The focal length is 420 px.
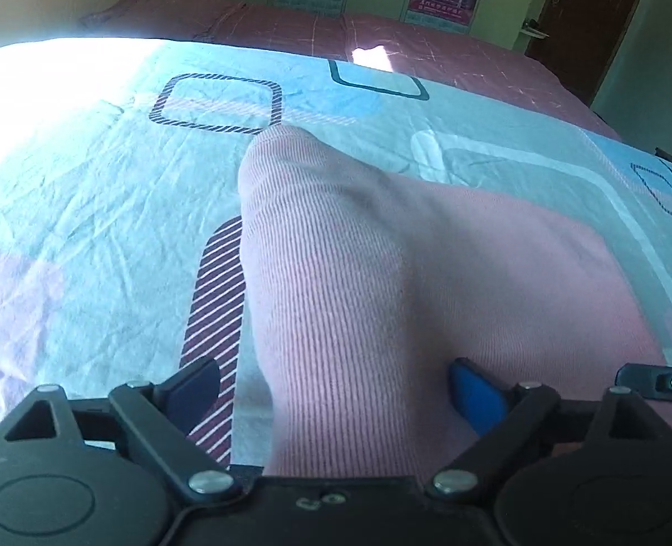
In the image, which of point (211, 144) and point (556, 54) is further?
point (556, 54)

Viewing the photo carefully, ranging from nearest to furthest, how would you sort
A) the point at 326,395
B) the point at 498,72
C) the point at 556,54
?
the point at 326,395, the point at 498,72, the point at 556,54

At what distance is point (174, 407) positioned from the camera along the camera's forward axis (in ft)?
0.356

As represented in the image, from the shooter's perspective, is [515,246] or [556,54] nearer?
[515,246]

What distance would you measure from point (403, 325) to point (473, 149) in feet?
0.972

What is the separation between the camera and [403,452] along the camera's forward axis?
0.112 m

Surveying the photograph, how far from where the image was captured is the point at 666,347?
24.9 centimetres

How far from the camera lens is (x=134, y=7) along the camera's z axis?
1.194m

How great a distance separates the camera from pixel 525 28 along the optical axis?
2242mm

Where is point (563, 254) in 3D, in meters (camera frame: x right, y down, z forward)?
(0.144, -0.012, 0.236)

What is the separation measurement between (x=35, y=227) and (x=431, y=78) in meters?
1.159

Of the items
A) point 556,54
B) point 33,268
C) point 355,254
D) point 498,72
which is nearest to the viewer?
point 355,254

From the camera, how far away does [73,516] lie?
0.045 meters

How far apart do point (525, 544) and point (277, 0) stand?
99.13 inches

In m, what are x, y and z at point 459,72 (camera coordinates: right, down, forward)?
(0.421, -0.681, 1.250)

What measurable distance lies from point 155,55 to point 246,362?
1.248 ft

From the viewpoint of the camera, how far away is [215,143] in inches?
11.51

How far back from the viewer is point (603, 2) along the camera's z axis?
2241 millimetres

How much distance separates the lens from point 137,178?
25.1 cm

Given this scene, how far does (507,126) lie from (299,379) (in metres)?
0.429

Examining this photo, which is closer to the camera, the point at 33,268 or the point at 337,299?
the point at 337,299

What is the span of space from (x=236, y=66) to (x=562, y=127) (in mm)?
430

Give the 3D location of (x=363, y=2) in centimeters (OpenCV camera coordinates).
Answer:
(15.7, -154.0, 200.3)
